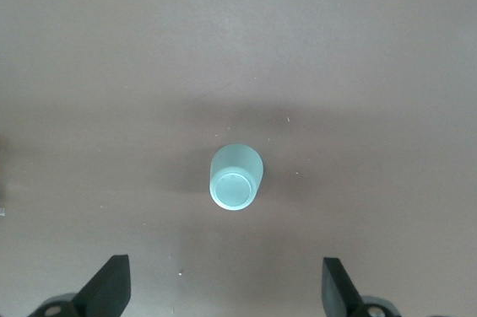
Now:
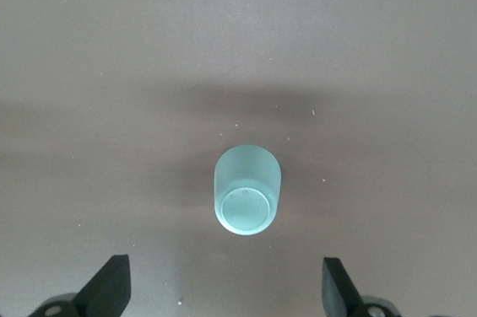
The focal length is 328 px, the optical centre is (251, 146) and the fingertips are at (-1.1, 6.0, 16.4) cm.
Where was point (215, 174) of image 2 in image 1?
[211, 166]
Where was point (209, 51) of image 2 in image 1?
[208, 71]
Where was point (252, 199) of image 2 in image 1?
[238, 182]
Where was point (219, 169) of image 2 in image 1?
[214, 161]
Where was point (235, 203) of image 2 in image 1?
[225, 185]
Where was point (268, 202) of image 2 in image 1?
[250, 185]
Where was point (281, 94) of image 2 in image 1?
[263, 104]
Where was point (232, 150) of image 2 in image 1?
[225, 147]
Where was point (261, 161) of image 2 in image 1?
[247, 155]
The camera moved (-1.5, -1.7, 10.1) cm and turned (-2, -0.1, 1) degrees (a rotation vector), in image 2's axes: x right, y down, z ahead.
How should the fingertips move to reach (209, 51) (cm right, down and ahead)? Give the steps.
Same point in image 1: (208, 71)
Lens distortion: small
With the camera's turn undone = (208, 71) rotated by (2, 0.1, -1) degrees = (207, 60)
Parallax in y = 60 − 51 = 9 px, too small to triangulate
Depth ≈ 33.5 cm
Right of the camera = (x − centre x) × depth / focal length = (209 − 251) × 33.5 / 328 = -4.3 cm
Down from the camera = (y − centre y) × depth / focal length = (51 − 146) × 33.5 / 328 = -9.7 cm
Offset = (right, down, depth) − fingertips = (-4.3, -9.7, 33.5) − (-1.1, 6.0, 16.4) = (-3.2, -15.7, 17.1) cm
Is that point where the fingertips would close? no
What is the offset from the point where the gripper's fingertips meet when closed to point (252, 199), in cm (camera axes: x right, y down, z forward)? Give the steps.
Same point in image 1: (238, 182)
Lens distortion: small
With the camera's turn undone = (238, 182) rotated by (2, 0.1, -1) degrees = (239, 171)
Parallax in y = 171 − 199 = -28 px
Pixels from centre = 171 − 146 = 25 px
Depth = (focal length × move down − pixels from centre × move ahead) / parallax = (328 × (-1.7) − 25 × 10.1) / (-28) = (-557.6 − 252.5) / (-28) = -810.1 / (-28) = 28.9 cm
Right of the camera = (x − centre x) × depth / focal length = (252 − 251) × 28.9 / 328 = 0.1 cm
Down from the camera = (y − centre y) × depth / focal length = (199 − 146) × 28.9 / 328 = 4.7 cm
Offset = (right, down, depth) − fingertips = (0.1, 4.7, 28.9) − (-1.1, 6.0, 16.4) = (1.2, -1.3, 12.5) cm
Is that point where the fingertips would close? no
